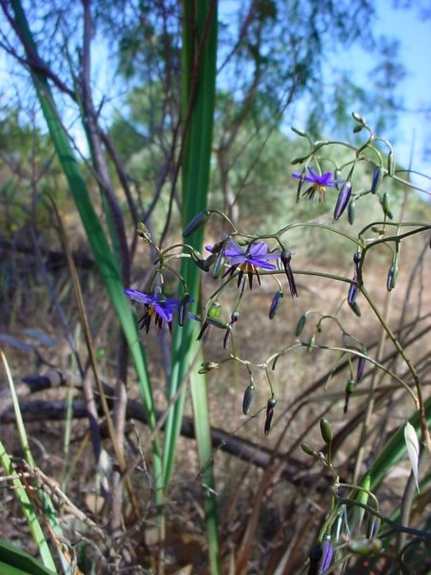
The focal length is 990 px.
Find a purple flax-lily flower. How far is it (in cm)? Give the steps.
Location: (247, 259)
Edges: (205, 248), (275, 265)
Size in pixels = sqrt((275 - 205)**2 + (265 - 248)**2) = 72 px
True size ~ 1.8 cm
Distance = focal length * true size / size in pixels = 990 * 1.8 / 72 = 24.8 cm
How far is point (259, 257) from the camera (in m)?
0.248
